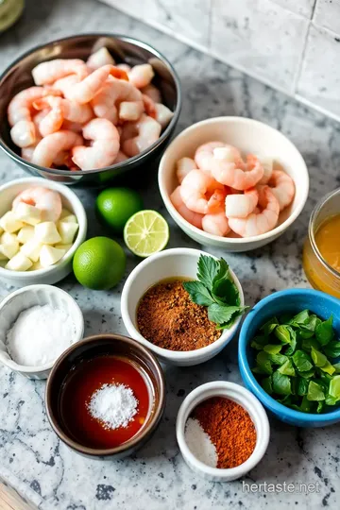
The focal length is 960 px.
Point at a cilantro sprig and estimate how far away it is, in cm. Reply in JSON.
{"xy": [215, 292], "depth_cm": 80.7}
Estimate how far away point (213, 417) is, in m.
0.785
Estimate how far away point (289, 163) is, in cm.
89.2
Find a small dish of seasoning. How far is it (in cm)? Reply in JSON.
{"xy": [182, 305], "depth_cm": 83.2}
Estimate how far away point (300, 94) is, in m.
0.965
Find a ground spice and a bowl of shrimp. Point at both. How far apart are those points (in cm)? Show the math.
Ground spice: pixel (174, 318), depth ≈ 82.1 cm
Bowl of shrimp: pixel (232, 183), depth ≈ 84.4 cm
Difference across the image ≈ 12.8 cm
Depth difference = 84.4 − 82.1 = 2.3 cm
Distance = √(difference across the image² + depth difference²) = √(12.8² + 2.3²) = 13.0 cm
